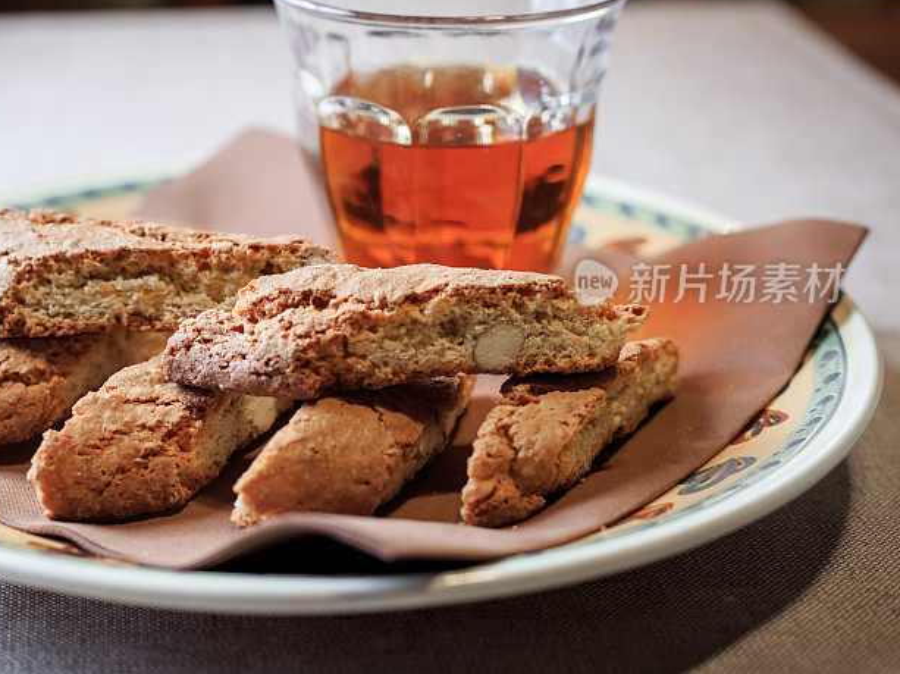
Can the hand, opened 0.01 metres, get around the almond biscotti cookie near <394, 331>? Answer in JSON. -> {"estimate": false}
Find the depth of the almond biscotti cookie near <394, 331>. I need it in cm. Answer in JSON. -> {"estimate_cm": 32.0}
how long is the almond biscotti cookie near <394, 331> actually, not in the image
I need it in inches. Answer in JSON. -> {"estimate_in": 3.4}
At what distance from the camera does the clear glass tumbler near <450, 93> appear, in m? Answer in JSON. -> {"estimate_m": 0.387}
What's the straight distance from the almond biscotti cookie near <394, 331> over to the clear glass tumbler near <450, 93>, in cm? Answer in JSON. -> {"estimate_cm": 8.5}
